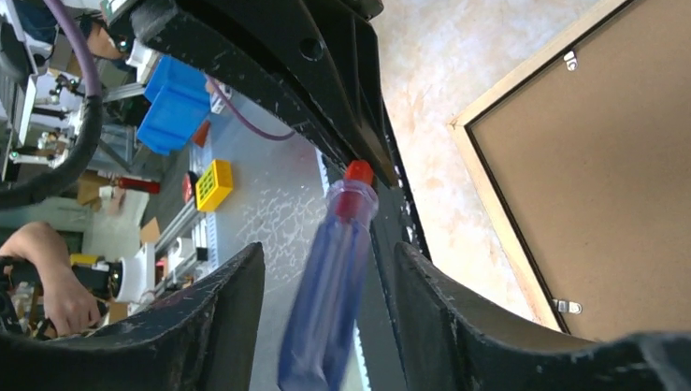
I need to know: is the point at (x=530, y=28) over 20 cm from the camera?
Yes
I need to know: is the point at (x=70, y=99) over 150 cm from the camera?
Yes
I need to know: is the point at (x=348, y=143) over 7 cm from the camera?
Yes
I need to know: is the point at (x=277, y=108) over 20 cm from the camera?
No
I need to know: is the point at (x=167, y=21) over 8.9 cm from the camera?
Yes
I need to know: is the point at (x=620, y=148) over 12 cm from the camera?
Yes
